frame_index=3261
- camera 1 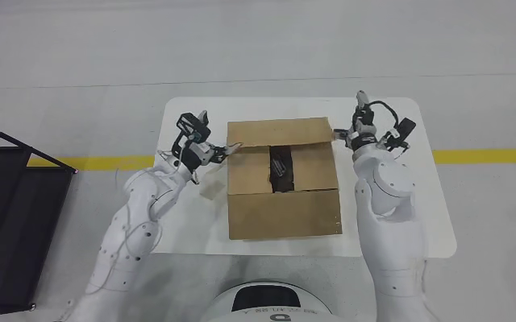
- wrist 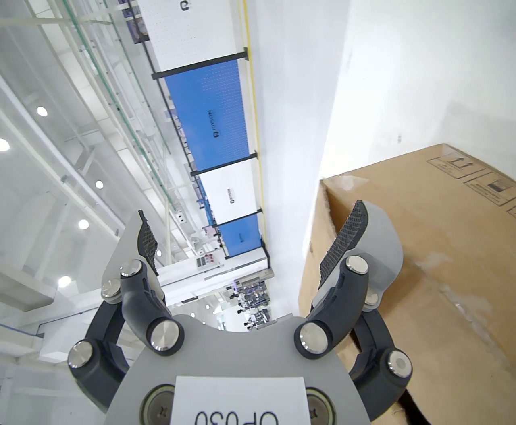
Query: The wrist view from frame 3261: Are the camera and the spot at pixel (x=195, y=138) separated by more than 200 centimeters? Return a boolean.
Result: true
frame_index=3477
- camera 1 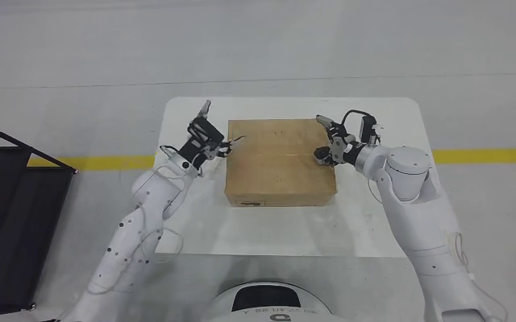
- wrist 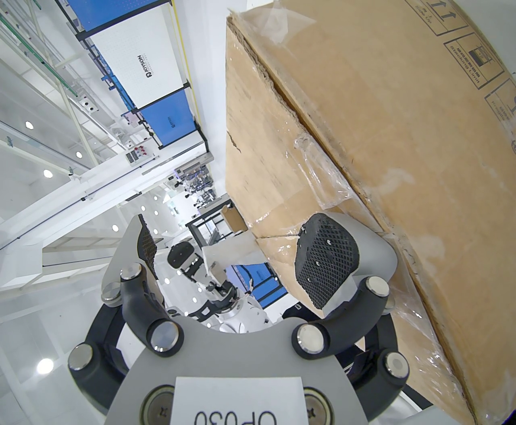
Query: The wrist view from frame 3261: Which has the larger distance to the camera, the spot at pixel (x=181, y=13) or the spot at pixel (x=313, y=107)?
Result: the spot at pixel (x=181, y=13)
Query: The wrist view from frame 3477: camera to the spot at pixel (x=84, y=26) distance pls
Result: approx. 189 centimeters
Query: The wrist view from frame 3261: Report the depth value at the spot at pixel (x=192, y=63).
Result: approx. 222 centimeters
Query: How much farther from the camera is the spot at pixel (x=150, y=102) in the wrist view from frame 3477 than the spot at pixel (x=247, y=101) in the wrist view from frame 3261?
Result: 61 centimeters
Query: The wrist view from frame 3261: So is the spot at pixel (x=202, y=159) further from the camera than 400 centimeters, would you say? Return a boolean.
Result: false
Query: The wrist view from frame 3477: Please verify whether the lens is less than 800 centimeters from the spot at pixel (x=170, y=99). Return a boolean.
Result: true
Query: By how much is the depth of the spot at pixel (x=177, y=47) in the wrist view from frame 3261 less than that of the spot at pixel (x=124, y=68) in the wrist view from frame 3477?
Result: 50 centimeters
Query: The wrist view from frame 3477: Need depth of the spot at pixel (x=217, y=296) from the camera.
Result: approx. 38 centimeters
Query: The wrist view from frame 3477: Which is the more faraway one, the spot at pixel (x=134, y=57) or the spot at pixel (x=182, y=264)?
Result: the spot at pixel (x=134, y=57)
